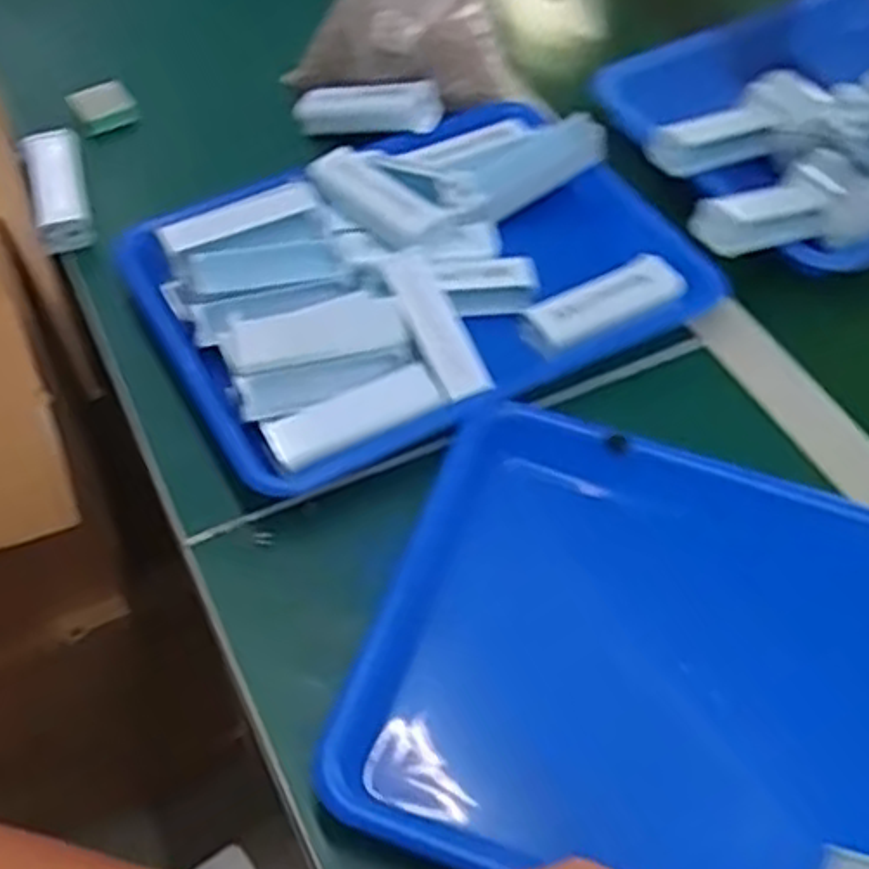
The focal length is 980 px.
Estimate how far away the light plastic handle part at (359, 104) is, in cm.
72.3
